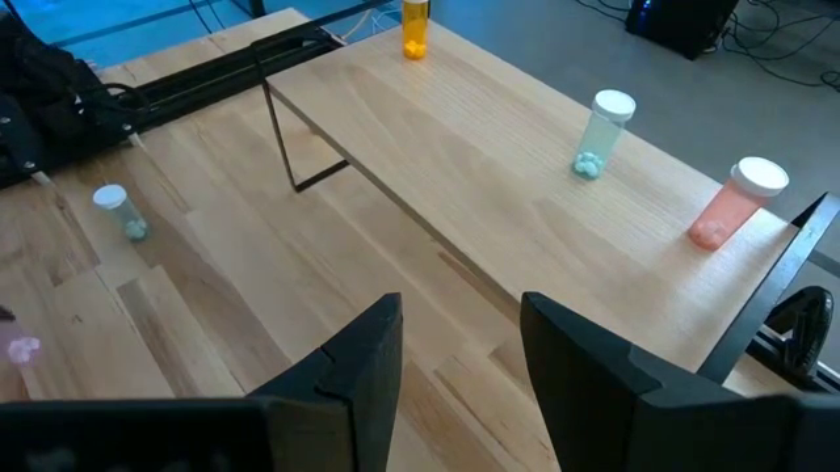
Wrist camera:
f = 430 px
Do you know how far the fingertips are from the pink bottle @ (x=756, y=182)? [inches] 8.9 inches
